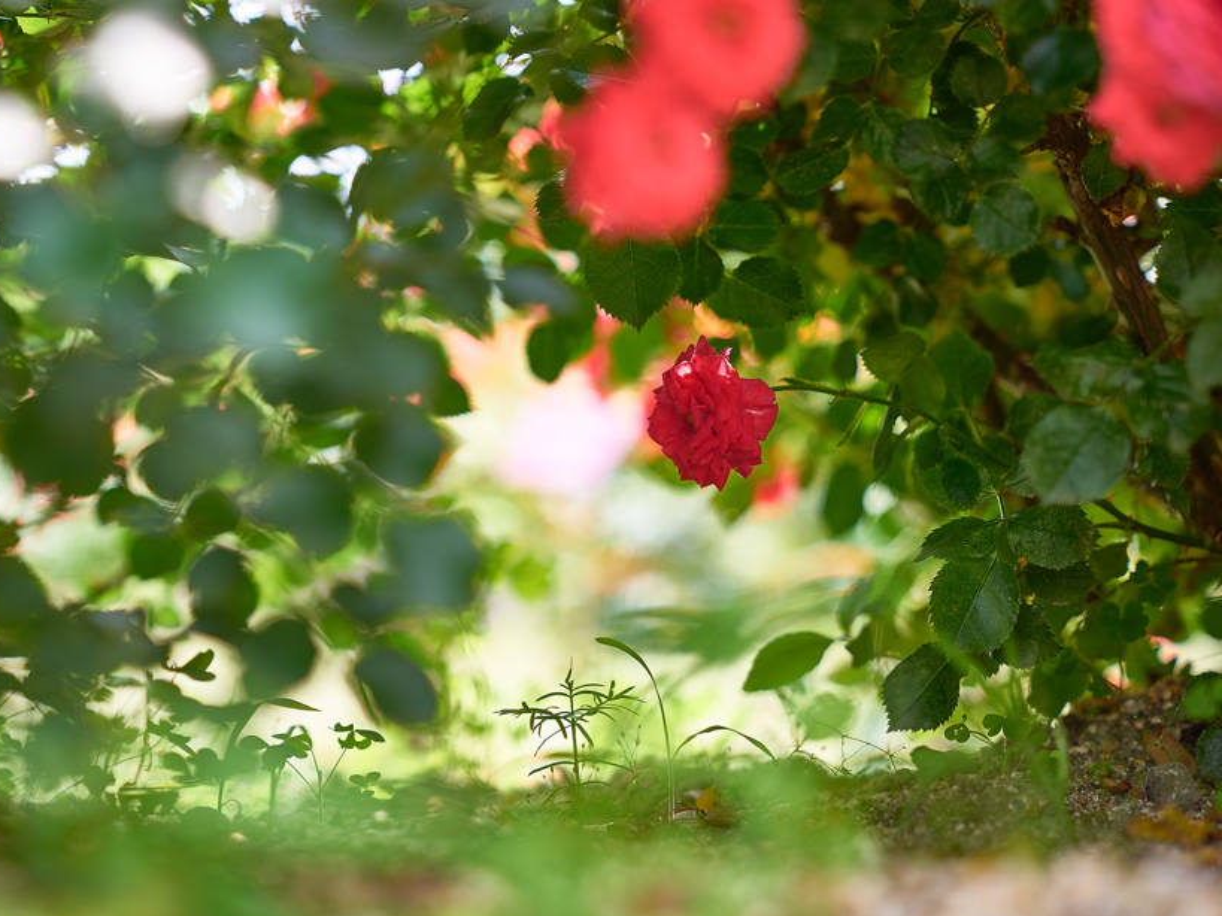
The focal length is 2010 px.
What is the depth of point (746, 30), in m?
0.64
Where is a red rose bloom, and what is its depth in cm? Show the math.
Location: (640, 161)
Edge pixels: (581, 105), (703, 218)
Size in pixels = sqrt((703 - 581)**2 + (218 - 105)**2) = 166 px
Physical size ~ 5.7 cm
Distance = focal length * physical size / size in pixels = 2010 * 5.7 / 166 = 69.0 cm
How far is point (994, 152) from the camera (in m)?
0.70
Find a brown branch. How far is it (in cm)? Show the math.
Location: (1103, 233)
Edge pixels: (1051, 117), (1155, 348)
Size in pixels = sqrt((1155 - 1051)**2 + (348 - 117)**2) = 253 px
Physical size ~ 10.0 cm
Distance = focal length * physical size / size in pixels = 2010 * 10.0 / 253 = 79.4 cm
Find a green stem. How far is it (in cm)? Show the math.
Location: (840, 394)
Edge pixels: (773, 385), (940, 419)
Size in pixels = sqrt((940 - 773)**2 + (419 - 385)**2) = 170 px
Physical size ~ 6.9 cm
Distance = focal length * physical size / size in pixels = 2010 * 6.9 / 170 = 81.6 cm
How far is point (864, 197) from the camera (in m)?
0.98
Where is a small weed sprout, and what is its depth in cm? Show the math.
Location: (573, 718)
Edge pixels: (533, 751), (631, 688)
Size in pixels = sqrt((631 - 533)**2 + (751 - 688)**2) = 117 px
Physical size ~ 5.3 cm
Distance = focal length * physical size / size in pixels = 2010 * 5.3 / 117 = 91.1 cm
